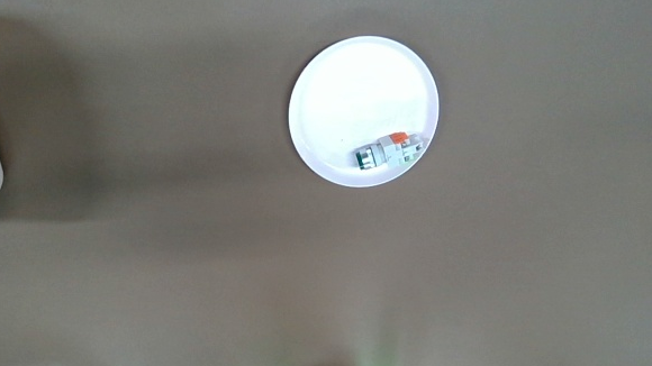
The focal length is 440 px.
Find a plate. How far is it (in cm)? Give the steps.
Location: (367, 89)
Opposite edges: (364, 36), (364, 186)
Span in pixels = 186 - 36 = 150 px
Real span ≈ 18.5 cm
Distance from the camera = focal length × real span / span in pixels = 440 × 18.5 / 150 = 54.3 cm
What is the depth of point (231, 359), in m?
0.739
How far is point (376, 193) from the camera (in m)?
0.603
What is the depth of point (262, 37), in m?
0.502
